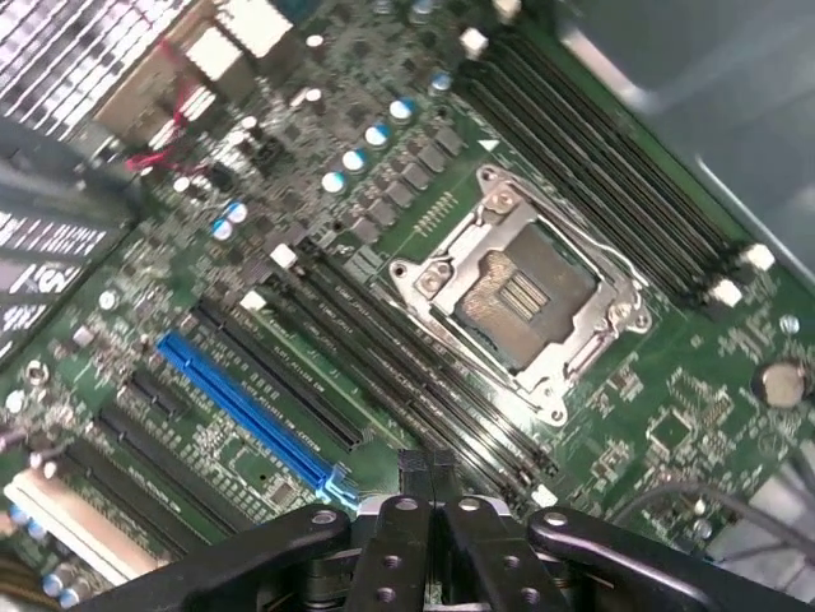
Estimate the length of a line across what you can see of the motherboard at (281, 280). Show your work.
Physical span ≈ 29.7 cm
Endpoints: (39, 319), (723, 210)
Span in pixels = √((723 − 39)² + (319 − 210)²) = 693 px
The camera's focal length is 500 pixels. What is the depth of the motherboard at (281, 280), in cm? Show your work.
Distance = focal length × physical span / span in pixels = 500 × 29.7 / 693 = 21.4 cm
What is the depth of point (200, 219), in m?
0.21
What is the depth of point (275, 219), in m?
0.21
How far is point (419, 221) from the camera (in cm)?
21.6
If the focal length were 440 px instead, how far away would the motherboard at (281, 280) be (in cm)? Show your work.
Distance = focal length × physical span / span in pixels = 440 × 29.7 / 693 = 18.9 cm
